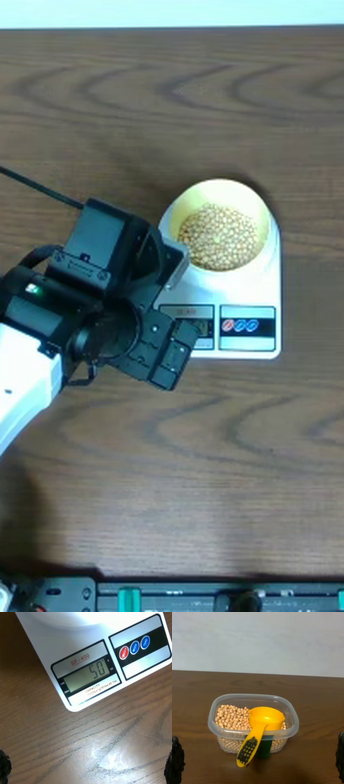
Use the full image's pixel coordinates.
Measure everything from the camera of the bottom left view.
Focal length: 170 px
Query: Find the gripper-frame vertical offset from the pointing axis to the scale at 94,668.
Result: 2.5 cm up
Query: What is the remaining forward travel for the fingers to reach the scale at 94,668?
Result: 11.8 cm
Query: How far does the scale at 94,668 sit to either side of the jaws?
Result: 0.5 cm to the right
